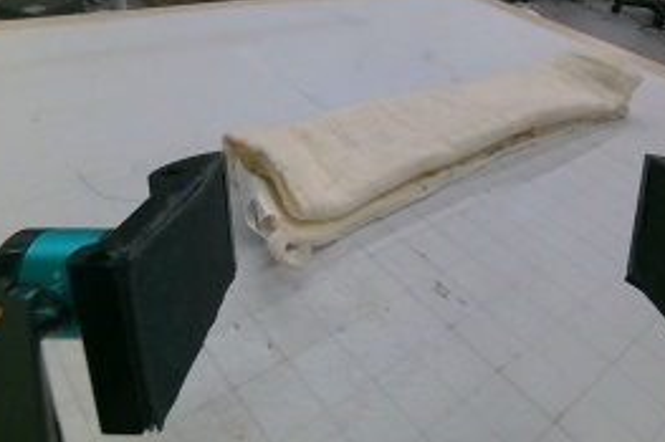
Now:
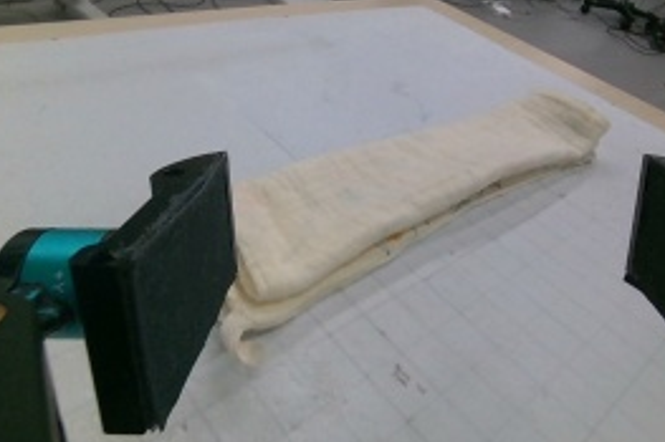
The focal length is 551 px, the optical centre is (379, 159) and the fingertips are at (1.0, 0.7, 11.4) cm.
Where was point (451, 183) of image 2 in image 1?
[483, 124]
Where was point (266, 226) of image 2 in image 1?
[307, 161]
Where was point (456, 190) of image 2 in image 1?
[489, 132]
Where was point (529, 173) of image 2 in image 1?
[562, 123]
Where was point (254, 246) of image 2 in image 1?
[296, 173]
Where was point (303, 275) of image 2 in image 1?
[343, 199]
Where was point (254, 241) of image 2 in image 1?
[296, 169]
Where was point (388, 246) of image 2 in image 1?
[424, 182]
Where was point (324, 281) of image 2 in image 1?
[364, 209]
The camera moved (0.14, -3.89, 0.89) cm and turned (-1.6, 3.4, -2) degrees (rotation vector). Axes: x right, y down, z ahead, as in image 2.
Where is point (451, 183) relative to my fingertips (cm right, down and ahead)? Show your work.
Same point in image 1: (483, 124)
Lens distortion: small
Without the rotation = (483, 124) rotated by (1.6, -3.4, 2) degrees = (451, 112)
Parallax in y = 112 - 183 = -71 px
Pixels from centre = 112 - 159 = -47 px
Depth = (focal length * move down - pixels from centre * move ahead) / parallax = (551 * (-3.89) - (-47) * 0.89) / (-71) = (-2143.39 - (-41.83)) / (-71) = -2101.56 / (-71) = 29.6 cm
Right of the camera = (x - centre x) * depth / focal length = (451 - 379) * 29.6 / 551 = 3.9 cm
Down from the camera = (y - centre y) * depth / focal length = (183 - 159) * 29.6 / 551 = 1.3 cm
Offset = (right, down, depth) - fingertips = (3.9, 1.3, 29.6) - (1.0, 0.7, 11.4) = (2.9, 0.6, 18.2) cm
If I closed now, would that point be between the fingertips? no
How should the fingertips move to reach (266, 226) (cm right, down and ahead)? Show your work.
Same point in image 1: (307, 161)
Lens distortion: small
Without the rotation = (307, 161) rotated by (1.6, -3.4, 2) degrees = (274, 142)
Parallax in y = 142 - 226 = -84 px
Pixels from centre = 142 - 159 = -17 px
Depth = (focal length * move down - pixels from centre * move ahead) / parallax = (551 * (-3.89) - (-17) * 0.89) / (-84) = (-2143.39 - (-15.13)) / (-84) = -2128.26 / (-84) = 25.3 cm
Right of the camera = (x - centre x) * depth / focal length = (266 - 379) * 25.3 / 551 = -5.2 cm
Down from the camera = (y - centre y) * depth / focal length = (226 - 159) * 25.3 / 551 = 3.1 cm
Offset = (right, down, depth) - fingertips = (-5.2, 3.1, 25.3) - (1.0, 0.7, 11.4) = (-6.2, 2.4, 13.9) cm
If I closed now, would that point be between the fingertips? no
